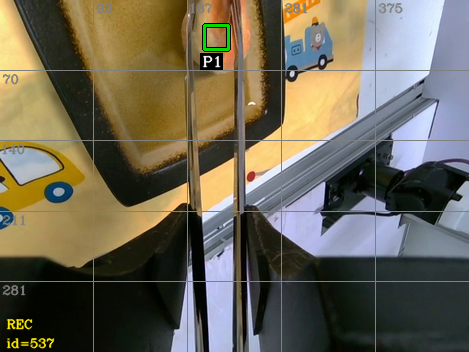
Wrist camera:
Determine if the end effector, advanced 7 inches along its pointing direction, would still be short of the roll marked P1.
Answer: no
